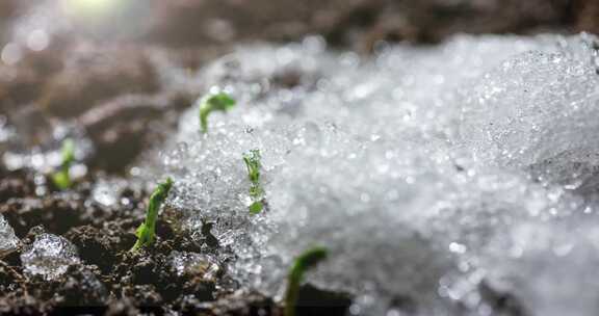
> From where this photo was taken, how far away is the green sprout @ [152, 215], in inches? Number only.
10.9
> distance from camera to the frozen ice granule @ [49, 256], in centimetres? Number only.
27.6
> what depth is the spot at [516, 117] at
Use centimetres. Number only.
28.6
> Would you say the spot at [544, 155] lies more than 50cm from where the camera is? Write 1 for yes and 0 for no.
0
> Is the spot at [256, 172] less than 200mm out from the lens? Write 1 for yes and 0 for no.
0
